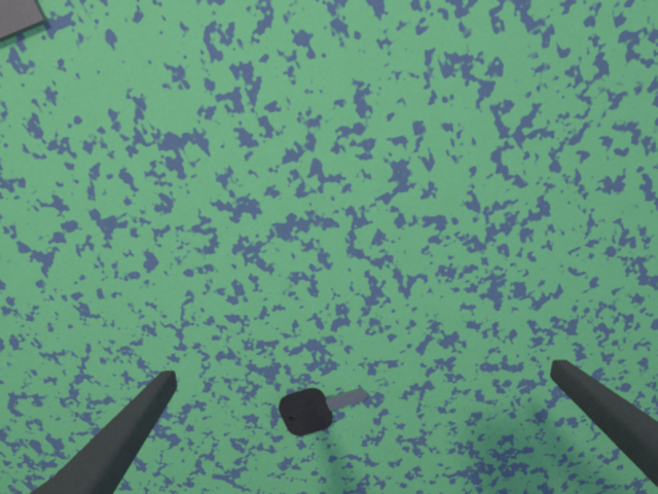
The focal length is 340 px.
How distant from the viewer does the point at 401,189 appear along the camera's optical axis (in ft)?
0.54

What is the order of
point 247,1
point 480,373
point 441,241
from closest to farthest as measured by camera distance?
point 247,1
point 441,241
point 480,373

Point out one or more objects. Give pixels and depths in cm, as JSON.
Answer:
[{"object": "key", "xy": [314, 409], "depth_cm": 19.6}]

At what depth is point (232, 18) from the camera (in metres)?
0.14

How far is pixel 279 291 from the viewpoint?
0.18m

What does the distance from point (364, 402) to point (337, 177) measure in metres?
0.13

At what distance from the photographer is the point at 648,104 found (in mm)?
155

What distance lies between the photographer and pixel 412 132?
0.516 ft

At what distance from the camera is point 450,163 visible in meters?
0.16

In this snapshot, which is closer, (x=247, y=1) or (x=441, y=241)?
(x=247, y=1)

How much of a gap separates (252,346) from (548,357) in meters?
0.16

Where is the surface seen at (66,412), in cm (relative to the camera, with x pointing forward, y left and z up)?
(19.9, 15.2, -9.5)

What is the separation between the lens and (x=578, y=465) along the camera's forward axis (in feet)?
0.70

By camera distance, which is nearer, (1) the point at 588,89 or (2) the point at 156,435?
(1) the point at 588,89

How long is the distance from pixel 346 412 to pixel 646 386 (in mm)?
171

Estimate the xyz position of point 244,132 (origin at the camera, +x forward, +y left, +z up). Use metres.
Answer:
(0.157, 0.039, 0.052)

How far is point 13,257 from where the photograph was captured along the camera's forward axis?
17.3 centimetres

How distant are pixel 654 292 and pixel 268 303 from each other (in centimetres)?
20.2
